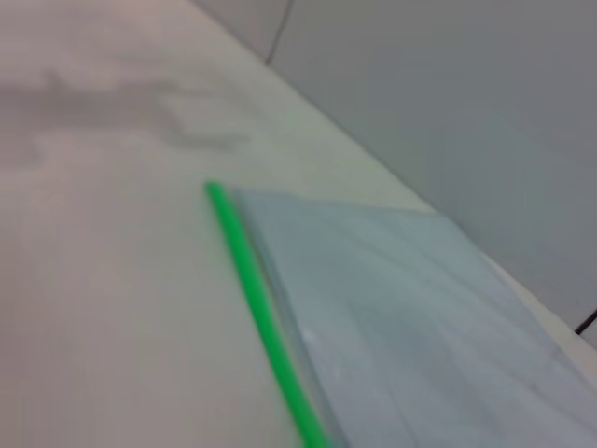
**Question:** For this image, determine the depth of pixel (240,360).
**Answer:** 297 mm

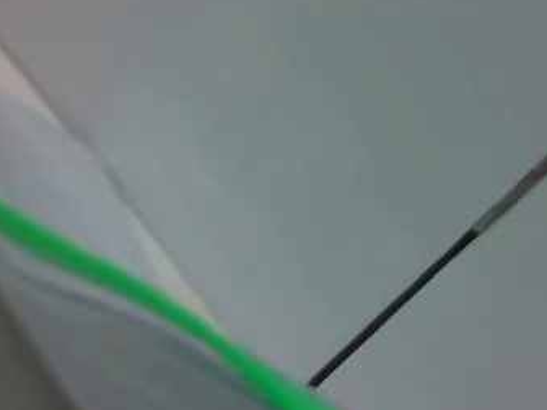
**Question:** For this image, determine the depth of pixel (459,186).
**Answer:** 404 mm

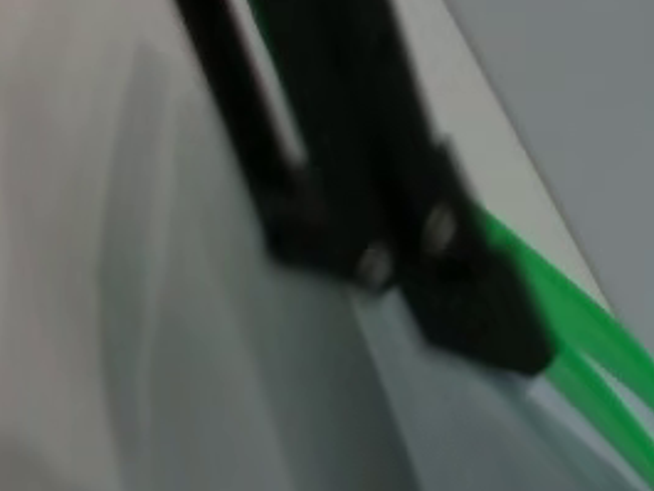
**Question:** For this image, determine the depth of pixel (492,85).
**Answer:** 556 mm

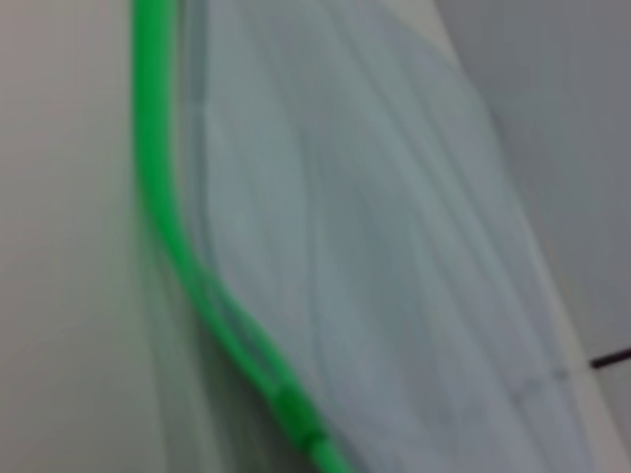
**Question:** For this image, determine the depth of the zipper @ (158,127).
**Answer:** 257 mm

